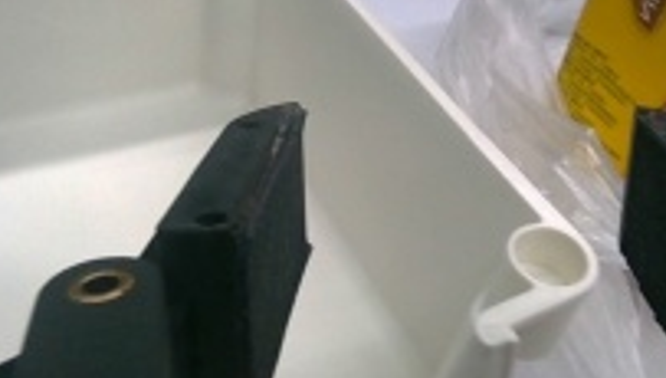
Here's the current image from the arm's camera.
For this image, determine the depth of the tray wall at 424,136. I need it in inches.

7.3 in.

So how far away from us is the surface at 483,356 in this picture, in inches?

5.2 in.

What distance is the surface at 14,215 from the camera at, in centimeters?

24.3 cm.

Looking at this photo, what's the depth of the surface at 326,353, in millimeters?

217 mm.

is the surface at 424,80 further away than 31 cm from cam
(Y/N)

N.

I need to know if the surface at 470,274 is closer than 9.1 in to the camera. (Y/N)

Y.

